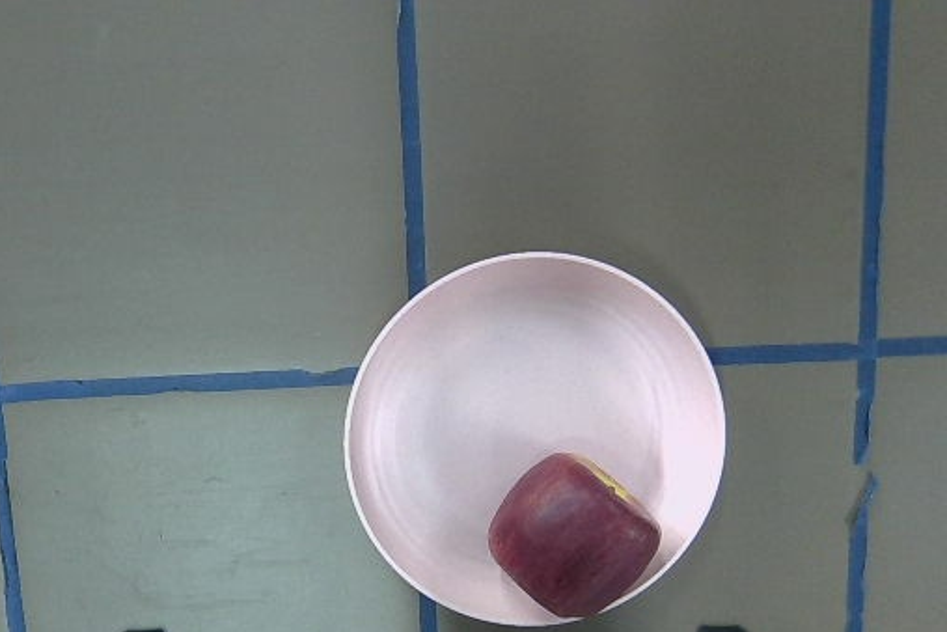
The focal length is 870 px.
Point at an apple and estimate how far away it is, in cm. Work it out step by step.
Location: (571, 537)
Edge pixels: (517, 481), (625, 590)
Apparent size = √((625 - 517)² + (590 - 481)²) = 153 px
Actual size ≈ 7.2 cm
Distance from the camera = focal length × actual size / apparent size = 870 × 7.2 / 153 = 40.9 cm
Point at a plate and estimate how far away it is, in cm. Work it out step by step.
Location: (530, 357)
Edge pixels: (400, 574), (671, 303)
Apparent size = √((671 - 400)² + (574 - 303)²) = 383 px
Actual size ≈ 19.4 cm
Distance from the camera = focal length × actual size / apparent size = 870 × 19.4 / 383 = 44.1 cm
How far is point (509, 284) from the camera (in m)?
0.446
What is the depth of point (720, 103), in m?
0.445
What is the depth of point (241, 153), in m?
0.456
